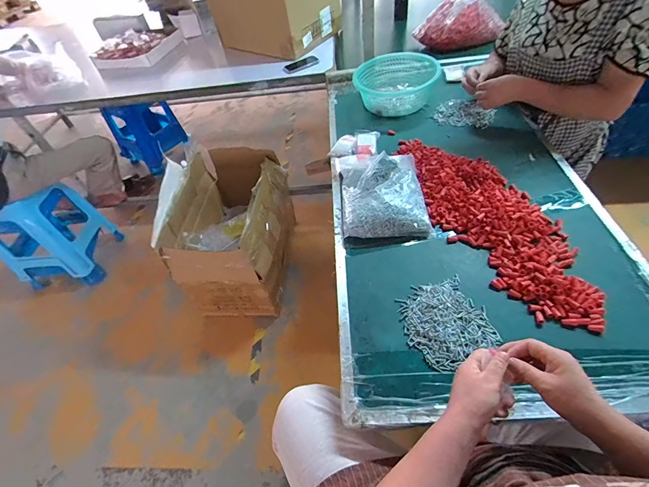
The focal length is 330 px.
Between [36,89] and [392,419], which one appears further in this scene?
[36,89]

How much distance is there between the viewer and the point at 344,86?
4.105 ft

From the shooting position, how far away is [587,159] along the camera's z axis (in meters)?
1.092

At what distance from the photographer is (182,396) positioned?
1316 millimetres

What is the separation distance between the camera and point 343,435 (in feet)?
1.868

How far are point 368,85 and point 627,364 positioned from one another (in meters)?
0.985

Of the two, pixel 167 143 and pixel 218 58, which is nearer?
pixel 218 58

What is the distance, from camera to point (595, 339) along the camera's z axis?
0.576 m

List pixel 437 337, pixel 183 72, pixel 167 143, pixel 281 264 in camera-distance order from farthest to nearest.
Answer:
pixel 167 143 > pixel 183 72 > pixel 281 264 > pixel 437 337

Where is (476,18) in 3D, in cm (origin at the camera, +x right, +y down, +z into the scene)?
(55.8, -82.8, 121.0)

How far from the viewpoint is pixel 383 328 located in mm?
635

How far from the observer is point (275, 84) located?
1392mm

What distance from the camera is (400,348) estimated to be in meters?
0.602

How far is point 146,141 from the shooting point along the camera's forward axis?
7.414ft

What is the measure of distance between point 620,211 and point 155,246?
8.176 feet

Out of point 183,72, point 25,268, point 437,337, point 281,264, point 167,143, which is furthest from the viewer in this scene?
point 167,143

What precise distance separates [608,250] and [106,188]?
2164 millimetres

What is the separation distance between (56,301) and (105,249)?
1.133 feet

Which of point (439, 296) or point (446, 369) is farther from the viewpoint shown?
point (439, 296)

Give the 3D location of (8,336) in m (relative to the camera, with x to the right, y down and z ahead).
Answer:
(-1.541, 0.453, 1.604)

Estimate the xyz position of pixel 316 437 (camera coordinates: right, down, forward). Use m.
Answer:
(-0.013, 0.330, 0.561)

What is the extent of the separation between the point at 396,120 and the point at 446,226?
483mm

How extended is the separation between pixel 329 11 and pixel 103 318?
6.392 feet
